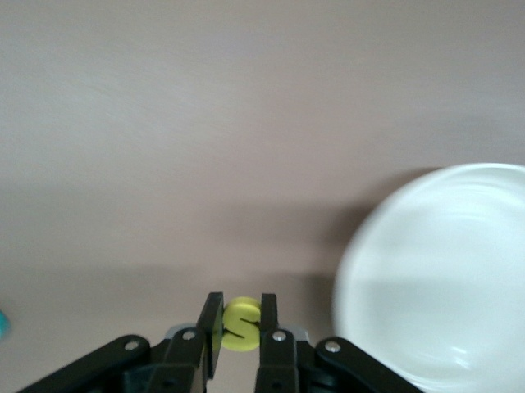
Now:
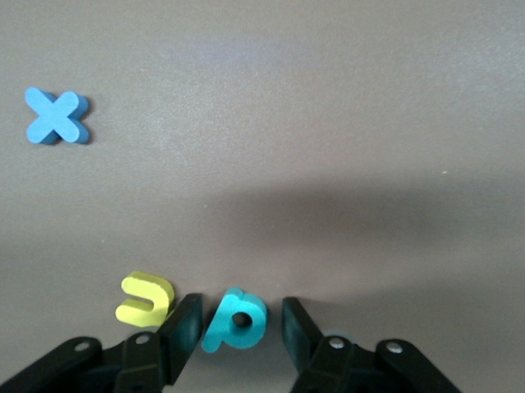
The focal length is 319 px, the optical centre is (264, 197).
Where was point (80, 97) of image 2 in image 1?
out of view
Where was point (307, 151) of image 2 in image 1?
[45, 232]
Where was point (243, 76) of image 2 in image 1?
[12, 180]
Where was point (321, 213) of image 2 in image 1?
[48, 268]
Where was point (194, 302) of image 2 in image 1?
on the gripper
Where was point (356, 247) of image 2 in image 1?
[66, 292]
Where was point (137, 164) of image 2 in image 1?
out of view
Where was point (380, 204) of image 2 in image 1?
[83, 271]
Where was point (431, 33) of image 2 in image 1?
[125, 183]
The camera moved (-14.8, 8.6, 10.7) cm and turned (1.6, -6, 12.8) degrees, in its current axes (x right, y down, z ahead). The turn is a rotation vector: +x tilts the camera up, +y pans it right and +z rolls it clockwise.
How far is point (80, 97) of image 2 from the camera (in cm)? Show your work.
Match in image 1: out of view, so can't triangulate
Depth ~ 14.1 cm
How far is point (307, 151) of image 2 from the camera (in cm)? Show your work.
Match in image 1: (45, 232)
Lens distortion: small
With the camera's turn undone = (45, 232) rotated by (-1.6, 6, -12.8) degrees = (103, 280)
Shift in x = 103 - 307 = -204 px
Pixels from centre = 103 - 264 = -161 px
Depth = (focal length * move right - pixels from centre * move ahead) / shift = (319 * (-14.8) - (-161) * 10.7) / (-204) = (-4721.2 - (-1722.7)) / (-204) = -2998.5 / (-204) = 14.7 cm
